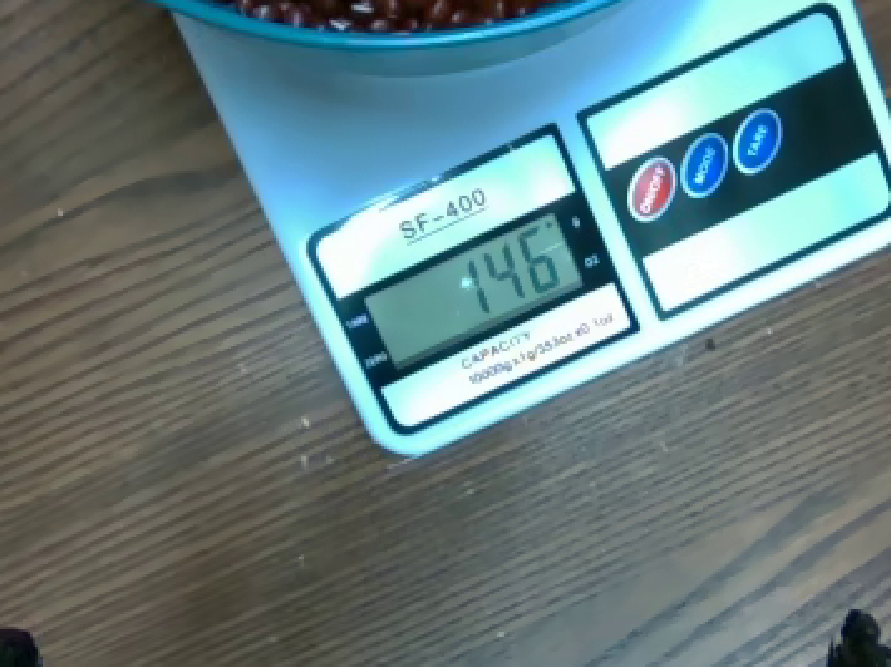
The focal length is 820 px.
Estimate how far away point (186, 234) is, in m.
0.222
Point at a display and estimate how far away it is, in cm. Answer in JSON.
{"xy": [513, 272], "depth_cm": 20.5}
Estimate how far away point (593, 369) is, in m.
0.210
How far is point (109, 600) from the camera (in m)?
0.227
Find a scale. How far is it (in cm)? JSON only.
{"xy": [540, 209], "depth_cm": 20.3}
